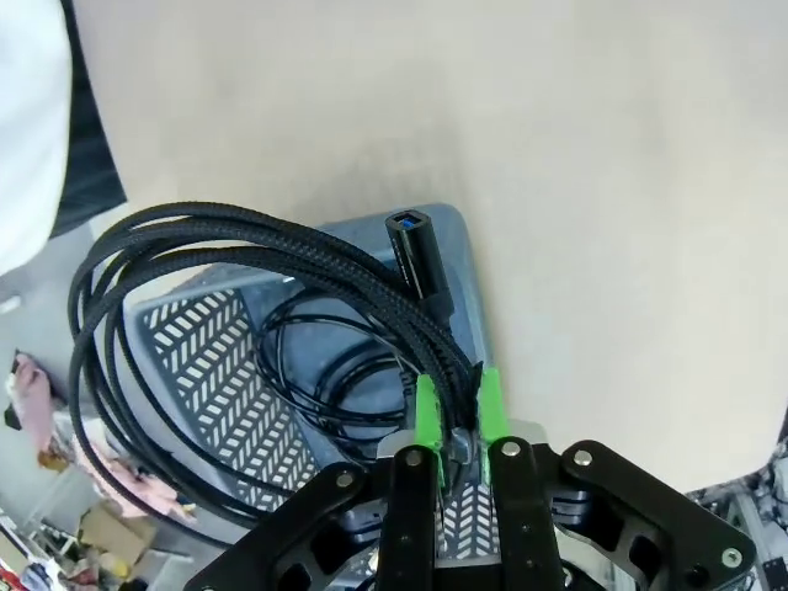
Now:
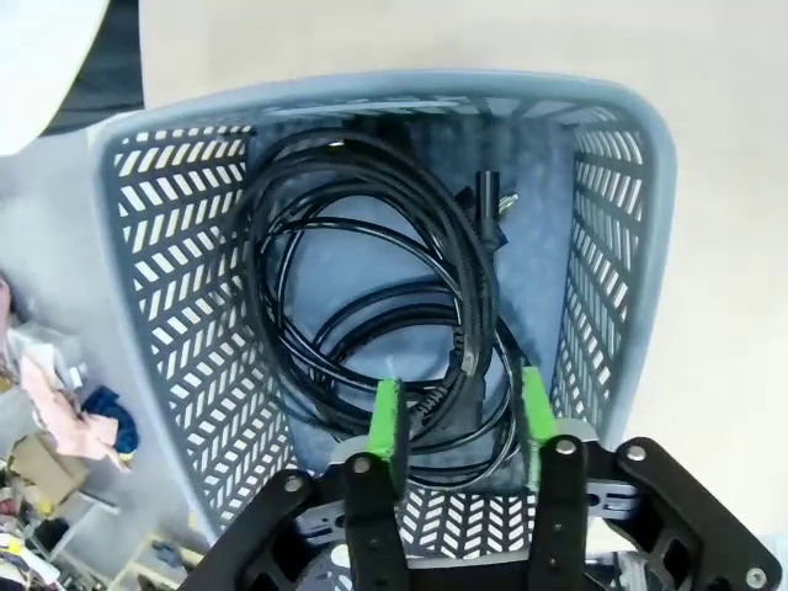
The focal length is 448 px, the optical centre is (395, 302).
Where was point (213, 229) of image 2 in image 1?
[222, 336]
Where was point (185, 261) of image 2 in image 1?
[209, 365]
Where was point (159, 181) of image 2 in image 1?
[177, 320]
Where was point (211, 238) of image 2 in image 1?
[222, 343]
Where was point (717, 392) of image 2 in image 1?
[641, 371]
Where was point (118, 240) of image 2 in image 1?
[161, 369]
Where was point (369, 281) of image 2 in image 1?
[342, 345]
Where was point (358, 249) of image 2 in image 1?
[328, 324]
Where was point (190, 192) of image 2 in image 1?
[199, 318]
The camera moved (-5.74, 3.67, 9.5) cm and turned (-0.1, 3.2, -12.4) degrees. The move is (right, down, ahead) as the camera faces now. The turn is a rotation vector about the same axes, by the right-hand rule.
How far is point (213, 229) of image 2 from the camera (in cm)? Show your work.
Same point in image 1: (222, 336)
Lens distortion: too large to triangulate
Depth by eye ≈ 24.6 cm
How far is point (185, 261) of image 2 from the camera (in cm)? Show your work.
Same point in image 1: (209, 365)
Lens distortion: too large to triangulate
Depth by eye ≈ 22.5 cm
